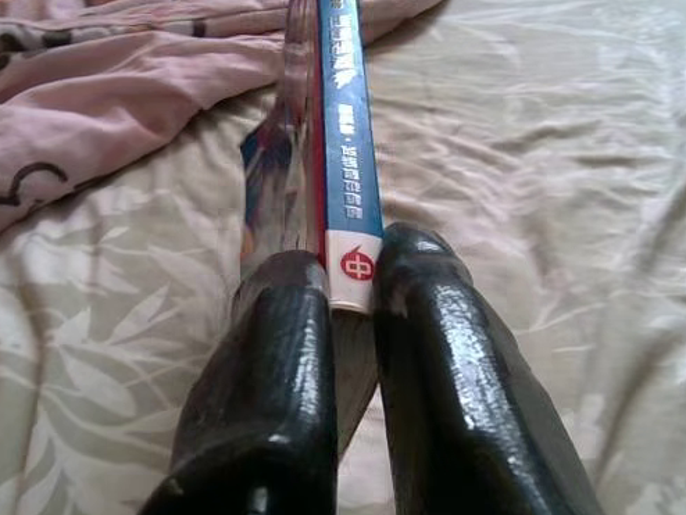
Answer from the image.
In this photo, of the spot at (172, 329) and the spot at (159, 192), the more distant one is the spot at (159, 192).
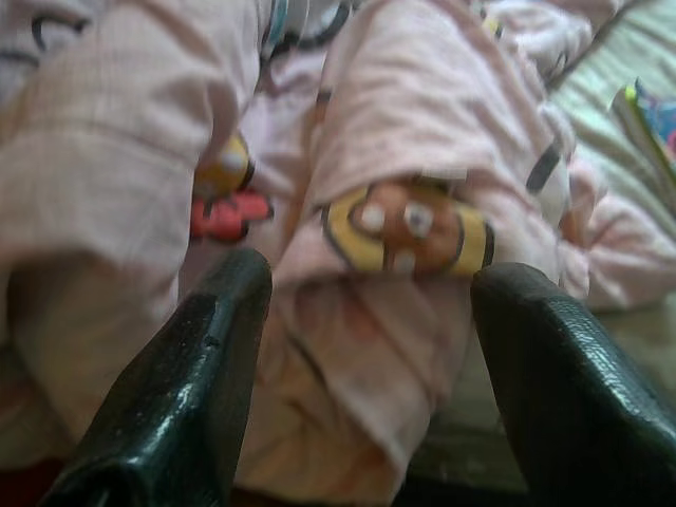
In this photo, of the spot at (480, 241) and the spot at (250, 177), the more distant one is the spot at (250, 177).
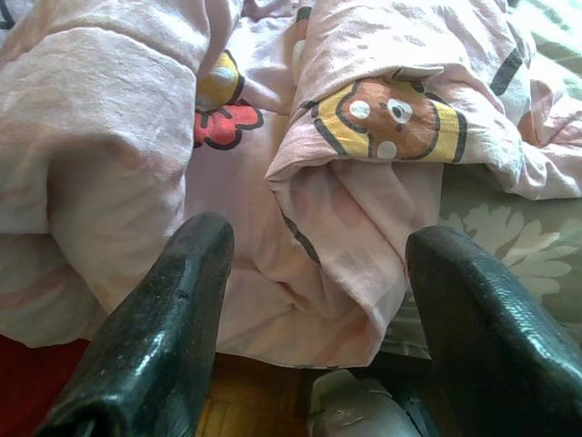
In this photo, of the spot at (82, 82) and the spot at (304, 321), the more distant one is the spot at (304, 321).
